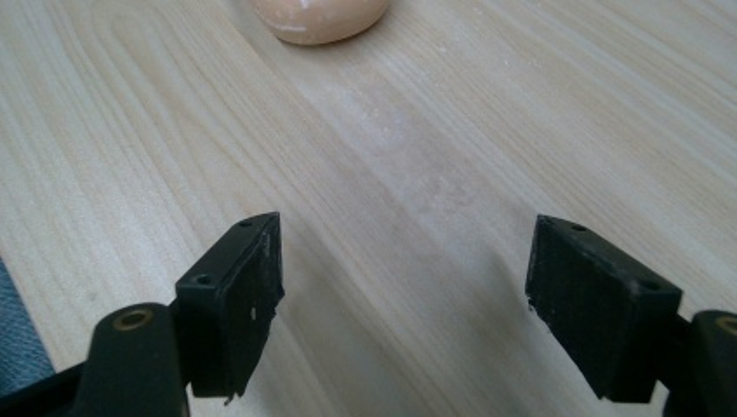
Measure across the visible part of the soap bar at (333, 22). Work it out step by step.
True size ≈ 3.9 cm
Opposite edges: (265, 22), (376, 22)
Size in pixels = 376 − 265 = 111 px
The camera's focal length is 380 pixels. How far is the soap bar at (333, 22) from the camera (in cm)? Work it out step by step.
Depth = focal length × true size / size in pixels = 380 × 3.9 / 111 = 13.4 cm
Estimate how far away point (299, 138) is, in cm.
13.1
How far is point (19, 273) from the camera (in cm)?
11.7
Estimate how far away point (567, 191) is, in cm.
12.4
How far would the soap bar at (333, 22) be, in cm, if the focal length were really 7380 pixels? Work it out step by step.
Depth = focal length × true size / size in pixels = 7380 × 3.9 / 111 = 259.3 cm
